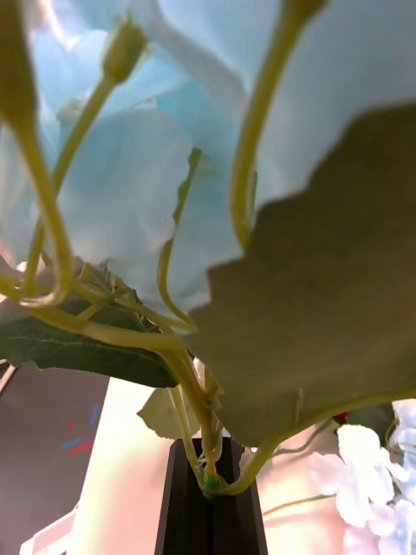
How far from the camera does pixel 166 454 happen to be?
512mm

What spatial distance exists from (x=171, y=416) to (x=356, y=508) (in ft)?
0.84

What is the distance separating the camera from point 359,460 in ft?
0.95

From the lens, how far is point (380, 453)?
29.6cm

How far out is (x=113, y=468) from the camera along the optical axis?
0.54 metres

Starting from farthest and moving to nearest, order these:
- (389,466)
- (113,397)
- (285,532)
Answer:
(113,397) → (285,532) → (389,466)

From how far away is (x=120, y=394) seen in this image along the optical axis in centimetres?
68.4

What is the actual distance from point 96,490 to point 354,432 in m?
0.42

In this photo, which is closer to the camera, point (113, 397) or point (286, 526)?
point (286, 526)

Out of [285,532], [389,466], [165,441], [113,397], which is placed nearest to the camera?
[389,466]

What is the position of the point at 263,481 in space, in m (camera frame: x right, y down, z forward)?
(0.073, 0.248, 0.413)

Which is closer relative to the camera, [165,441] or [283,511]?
[283,511]

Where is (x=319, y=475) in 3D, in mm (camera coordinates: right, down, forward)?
(104, 178, 304)

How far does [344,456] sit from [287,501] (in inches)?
5.27

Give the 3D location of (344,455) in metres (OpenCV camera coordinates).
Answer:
(0.123, 0.155, 0.295)

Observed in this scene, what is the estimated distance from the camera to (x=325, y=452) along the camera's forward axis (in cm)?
40.5

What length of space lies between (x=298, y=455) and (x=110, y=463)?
0.31 meters

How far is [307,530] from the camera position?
352 mm

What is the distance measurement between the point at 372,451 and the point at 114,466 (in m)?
0.41

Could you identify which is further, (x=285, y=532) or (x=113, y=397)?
(x=113, y=397)

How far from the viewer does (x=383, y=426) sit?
33.1 cm

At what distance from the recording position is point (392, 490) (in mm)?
264
